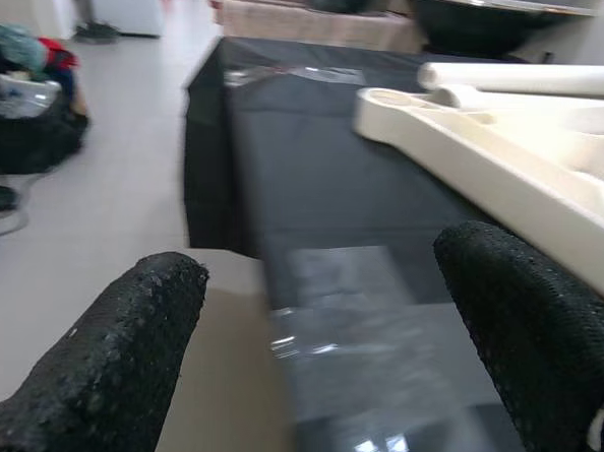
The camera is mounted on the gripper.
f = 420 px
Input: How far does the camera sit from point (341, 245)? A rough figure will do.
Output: ~26 centimetres
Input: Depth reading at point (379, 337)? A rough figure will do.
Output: ~20 centimetres
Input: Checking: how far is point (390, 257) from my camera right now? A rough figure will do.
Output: ~26 centimetres
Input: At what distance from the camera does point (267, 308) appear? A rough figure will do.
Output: ~22 centimetres
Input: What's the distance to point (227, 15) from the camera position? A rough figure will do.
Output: ~110 centimetres
